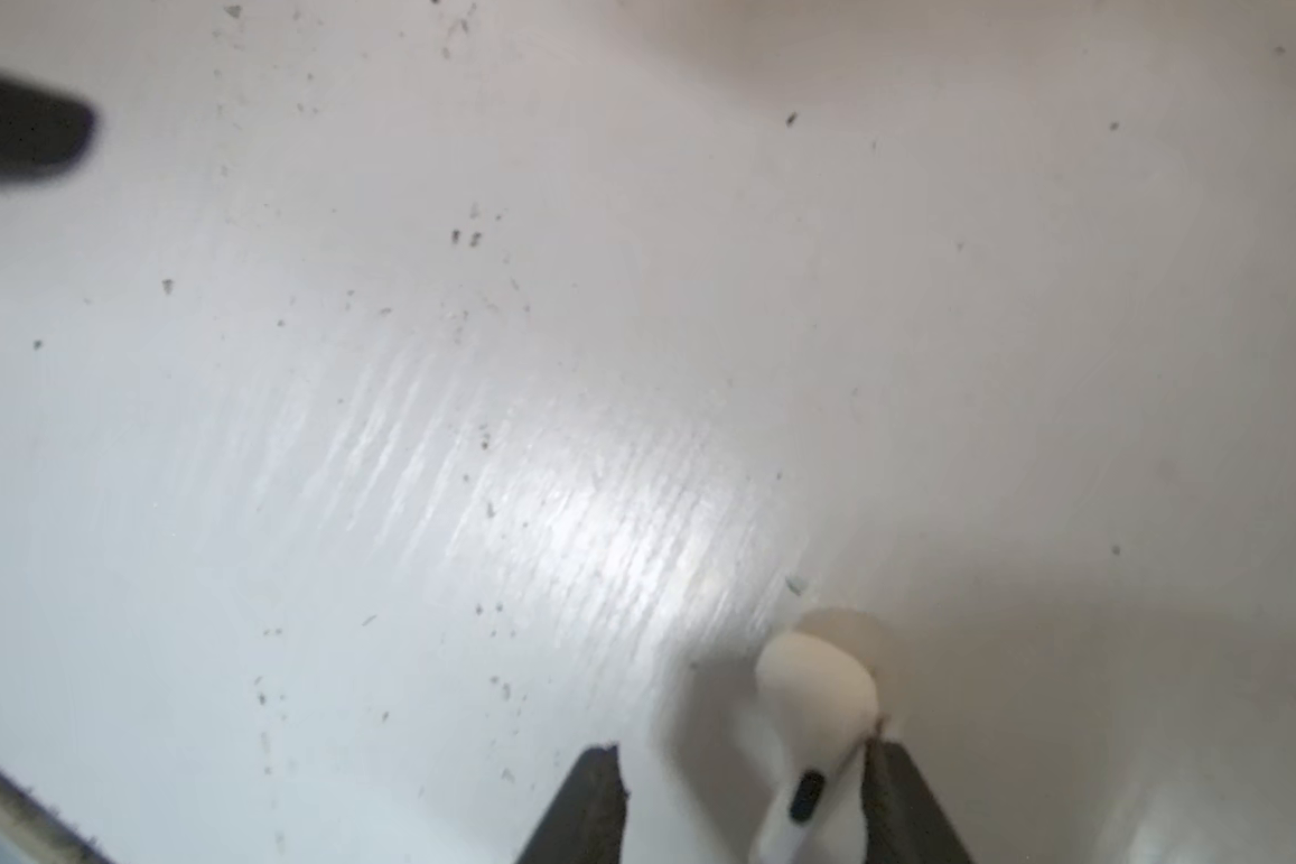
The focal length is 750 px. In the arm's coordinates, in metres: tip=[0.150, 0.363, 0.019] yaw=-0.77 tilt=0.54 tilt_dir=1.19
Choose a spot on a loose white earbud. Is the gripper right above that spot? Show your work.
Loose white earbud: at (814, 706)
Spot straight below the gripper: (752, 751)
Offset right in the picture ≈ 0.009 m
Offset up in the picture ≈ 0.008 m
Picture right, in the arm's axes = (cos(yaw), sin(yaw)) = (cos(-0.77), sin(-0.77)) = (0.718, -0.696)
Picture up, in the arm's axes = (-sin(yaw), cos(yaw)) = (0.696, 0.718)
Move = offset right × picture right + offset up × picture up = 0.009 × (0.718, -0.696) + 0.008 × (0.696, 0.718) = (0.012, -0.001) m
Goal = tip + move = (0.150, 0.363) + (0.012, -0.001) = (0.162, 0.362) m
Distance to move = √(0.012² + (-0.001)²) = 0.012 m
Lined up (within 0.02 m)? 0.012 < 0.02, so yes
